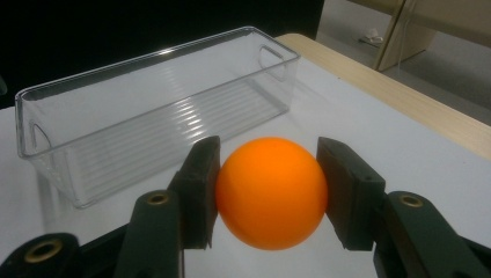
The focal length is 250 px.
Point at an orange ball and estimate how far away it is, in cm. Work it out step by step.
Pixel: (271, 183)
Edge pixels: (271, 138), (271, 249)
Span in pixels = 249 - 138 = 111 px
Real span ~ 3.5 cm
Depth = focal length * real span / span in pixels = 250 * 3.5 / 111 = 7.9 cm
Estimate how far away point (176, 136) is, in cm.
23.9
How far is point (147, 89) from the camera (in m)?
0.290
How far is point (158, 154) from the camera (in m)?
0.241
